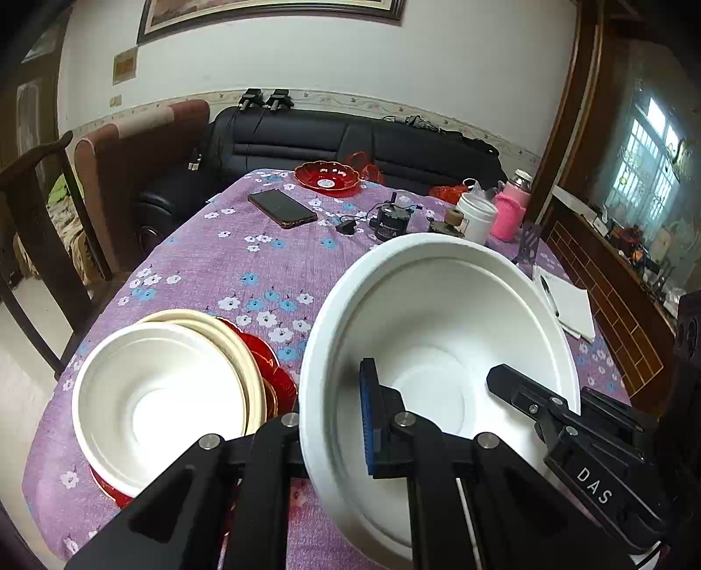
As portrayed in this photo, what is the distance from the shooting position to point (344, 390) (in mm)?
102

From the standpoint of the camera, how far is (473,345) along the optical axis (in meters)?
0.15

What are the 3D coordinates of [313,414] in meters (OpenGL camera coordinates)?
(-0.010, -0.032, -0.068)

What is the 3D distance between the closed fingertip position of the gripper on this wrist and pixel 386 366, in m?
0.02

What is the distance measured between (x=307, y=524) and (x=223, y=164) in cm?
163.6

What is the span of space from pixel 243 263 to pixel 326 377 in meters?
0.34

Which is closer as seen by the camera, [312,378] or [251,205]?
[312,378]

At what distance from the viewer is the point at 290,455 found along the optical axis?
6.4 centimetres

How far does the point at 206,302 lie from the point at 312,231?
0.23m

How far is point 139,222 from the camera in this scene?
1015 millimetres

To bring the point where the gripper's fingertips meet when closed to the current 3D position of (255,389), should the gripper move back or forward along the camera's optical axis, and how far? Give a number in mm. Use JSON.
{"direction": "forward", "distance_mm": 23}

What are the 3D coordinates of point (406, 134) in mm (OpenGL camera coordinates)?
(324, 910, -1309)

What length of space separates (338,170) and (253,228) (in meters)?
0.33

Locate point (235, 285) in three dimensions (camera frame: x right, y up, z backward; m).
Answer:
(-0.151, 0.014, -0.335)

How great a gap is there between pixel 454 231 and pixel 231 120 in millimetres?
1467

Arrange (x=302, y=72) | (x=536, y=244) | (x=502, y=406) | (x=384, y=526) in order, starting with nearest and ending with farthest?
(x=384, y=526) < (x=502, y=406) < (x=536, y=244) < (x=302, y=72)

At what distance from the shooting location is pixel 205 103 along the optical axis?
126.9cm

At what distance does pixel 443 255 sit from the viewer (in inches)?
4.99

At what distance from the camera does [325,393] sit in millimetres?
73

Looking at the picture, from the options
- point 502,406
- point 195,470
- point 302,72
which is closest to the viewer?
point 195,470

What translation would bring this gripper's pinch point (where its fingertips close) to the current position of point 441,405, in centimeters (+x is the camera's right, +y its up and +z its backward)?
(5.1, -2.6, -0.4)

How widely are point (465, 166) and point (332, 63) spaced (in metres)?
1.02

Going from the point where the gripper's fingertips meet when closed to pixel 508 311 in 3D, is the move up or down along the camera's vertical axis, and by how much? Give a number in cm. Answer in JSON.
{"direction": "up", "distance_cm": 2.5}

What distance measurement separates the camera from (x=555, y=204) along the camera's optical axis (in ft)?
3.77

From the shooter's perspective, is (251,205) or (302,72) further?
(302,72)

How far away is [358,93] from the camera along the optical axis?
1305mm
